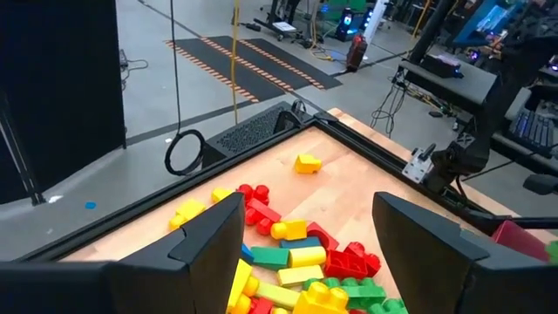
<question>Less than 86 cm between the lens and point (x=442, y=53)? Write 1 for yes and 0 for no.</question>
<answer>0</answer>
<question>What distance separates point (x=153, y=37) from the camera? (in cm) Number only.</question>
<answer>304.8</answer>
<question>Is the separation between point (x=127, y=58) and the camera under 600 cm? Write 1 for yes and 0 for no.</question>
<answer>1</answer>
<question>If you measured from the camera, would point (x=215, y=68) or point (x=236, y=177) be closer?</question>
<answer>point (x=236, y=177)</answer>
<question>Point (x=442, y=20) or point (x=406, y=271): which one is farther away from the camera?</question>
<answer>point (x=442, y=20)</answer>
